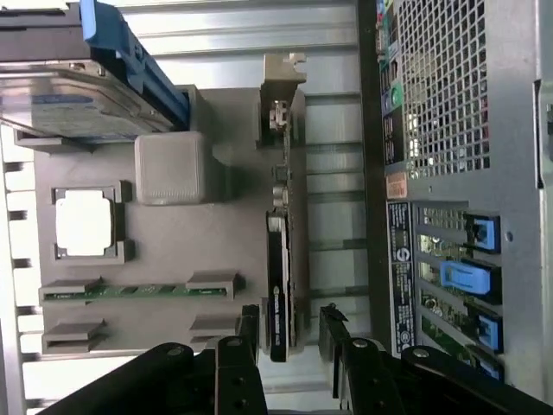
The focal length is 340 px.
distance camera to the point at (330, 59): 276 mm
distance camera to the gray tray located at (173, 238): 273 mm
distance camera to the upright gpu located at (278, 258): 200 mm
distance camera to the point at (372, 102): 259 mm
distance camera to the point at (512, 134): 122 mm
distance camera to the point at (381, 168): 261 mm
